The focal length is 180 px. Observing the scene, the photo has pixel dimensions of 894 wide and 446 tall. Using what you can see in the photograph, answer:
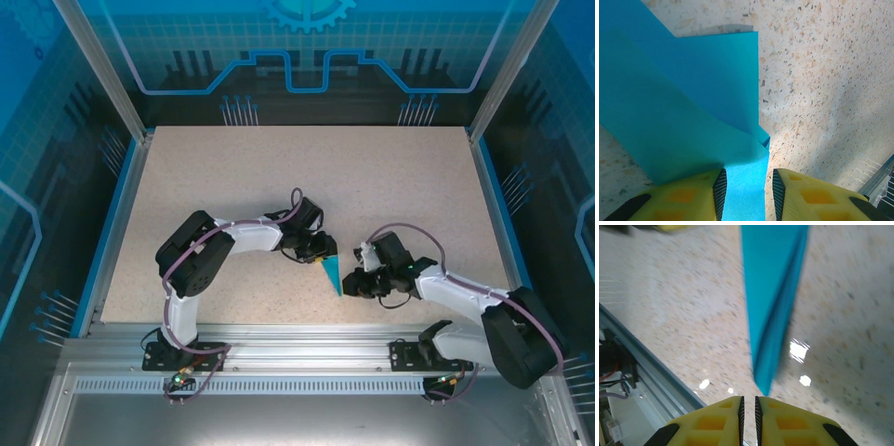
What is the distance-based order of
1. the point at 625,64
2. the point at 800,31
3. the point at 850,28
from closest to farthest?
1. the point at 625,64
2. the point at 800,31
3. the point at 850,28

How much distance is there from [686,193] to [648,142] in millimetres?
23

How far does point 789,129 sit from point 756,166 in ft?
0.108

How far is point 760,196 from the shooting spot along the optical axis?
0.390 feet

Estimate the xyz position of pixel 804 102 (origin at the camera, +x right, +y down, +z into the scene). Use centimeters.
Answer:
(3.8, -0.5, 11.8)

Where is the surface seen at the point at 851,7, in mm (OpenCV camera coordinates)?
(67, -66, 113)

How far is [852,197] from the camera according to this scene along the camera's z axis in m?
0.062

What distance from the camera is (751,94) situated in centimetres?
8.5

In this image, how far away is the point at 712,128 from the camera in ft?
0.254

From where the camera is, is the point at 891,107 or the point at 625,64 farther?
the point at 891,107

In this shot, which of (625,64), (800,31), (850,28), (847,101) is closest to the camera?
(625,64)

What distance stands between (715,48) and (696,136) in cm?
3.6

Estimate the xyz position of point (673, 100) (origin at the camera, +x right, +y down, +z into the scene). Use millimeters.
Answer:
(-26, -3, 64)

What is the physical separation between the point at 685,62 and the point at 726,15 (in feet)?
0.076

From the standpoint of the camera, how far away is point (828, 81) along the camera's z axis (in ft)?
0.417

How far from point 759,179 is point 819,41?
0.297 feet

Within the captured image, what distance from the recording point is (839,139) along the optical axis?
0.588ft

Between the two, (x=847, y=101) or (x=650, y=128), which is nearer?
(x=650, y=128)

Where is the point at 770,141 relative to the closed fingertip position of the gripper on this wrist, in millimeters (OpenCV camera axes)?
(13, -16, 16)

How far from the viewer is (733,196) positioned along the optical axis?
101 mm

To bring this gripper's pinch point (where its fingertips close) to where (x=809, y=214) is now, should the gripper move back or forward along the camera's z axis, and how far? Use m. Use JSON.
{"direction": "back", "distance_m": 0.040}

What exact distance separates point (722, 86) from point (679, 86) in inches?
0.69

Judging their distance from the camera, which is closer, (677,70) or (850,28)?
(677,70)

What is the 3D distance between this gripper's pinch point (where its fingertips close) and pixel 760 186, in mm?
27

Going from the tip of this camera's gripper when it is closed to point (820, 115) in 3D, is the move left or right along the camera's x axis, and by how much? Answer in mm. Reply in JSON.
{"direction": "right", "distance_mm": 56}

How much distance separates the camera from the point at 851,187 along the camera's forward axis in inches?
11.44

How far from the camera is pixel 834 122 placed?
15.6 cm
